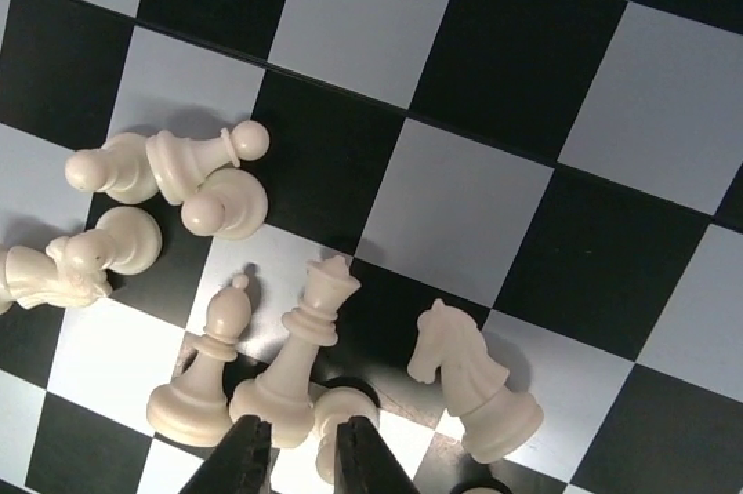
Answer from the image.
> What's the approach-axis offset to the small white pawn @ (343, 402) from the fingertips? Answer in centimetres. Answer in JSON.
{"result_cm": 2.4}
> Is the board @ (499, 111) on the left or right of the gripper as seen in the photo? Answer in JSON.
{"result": "right"}
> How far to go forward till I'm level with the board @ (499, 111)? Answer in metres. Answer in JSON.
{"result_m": 0.040}
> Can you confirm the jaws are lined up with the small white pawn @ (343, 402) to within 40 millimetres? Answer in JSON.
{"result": true}
